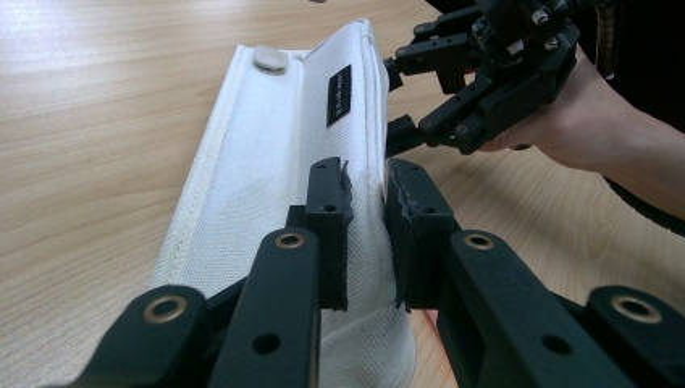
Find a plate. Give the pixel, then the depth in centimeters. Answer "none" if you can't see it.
none
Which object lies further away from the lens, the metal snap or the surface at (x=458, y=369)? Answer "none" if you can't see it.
the metal snap
